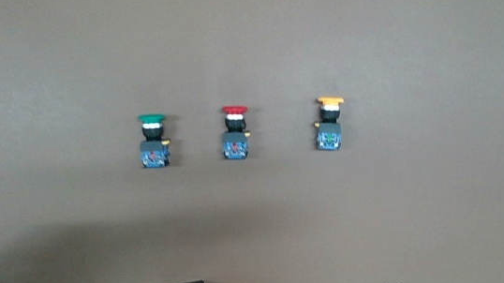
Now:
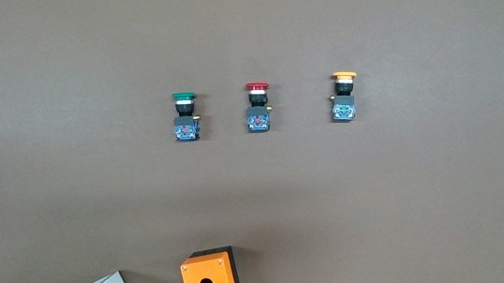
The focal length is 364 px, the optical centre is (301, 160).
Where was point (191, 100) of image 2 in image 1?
[160, 123]
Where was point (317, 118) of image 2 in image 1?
[299, 145]
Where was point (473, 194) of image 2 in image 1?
[461, 227]
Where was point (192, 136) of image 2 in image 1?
[161, 163]
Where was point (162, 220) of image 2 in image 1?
[126, 253]
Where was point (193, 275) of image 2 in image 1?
out of view
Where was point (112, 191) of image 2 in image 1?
[69, 221]
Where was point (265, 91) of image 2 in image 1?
[243, 115]
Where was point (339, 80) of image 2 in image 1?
[325, 106]
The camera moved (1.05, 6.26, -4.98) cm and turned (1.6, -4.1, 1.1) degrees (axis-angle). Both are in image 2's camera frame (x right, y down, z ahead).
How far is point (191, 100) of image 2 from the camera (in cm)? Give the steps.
In image 1: (160, 123)
Lens distortion: small
With the camera's turn undone = (160, 123) rotated by (-1.6, 4.1, -1.1) degrees = (189, 136)
Disparity in y = 136 - 100 = 36 px
Pixels from centre = 136 - 160 = -24 px
Depth = (focal length * move down - pixels from centre * move ahead) / disparity = (364 * 6.26 - (-24) * (-4.98)) / 36 = (2278.64 - 119.52) / 36 = 2159.12 / 36 = 60.0 cm
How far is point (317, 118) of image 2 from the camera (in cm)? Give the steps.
In image 1: (299, 145)
Lens distortion: small
With the camera's turn undone = (299, 145) rotated by (-1.6, 4.1, -1.1) degrees = (325, 155)
Disparity in y = 155 - 118 = 37 px
Pixels from centre = 155 - 160 = -5 px
Depth = (focal length * move down - pixels from centre * move ahead) / disparity = (364 * 6.26 - (-5) * (-4.98)) / 37 = (2278.64 - 24.9) / 37 = 2253.74 / 37 = 60.9 cm
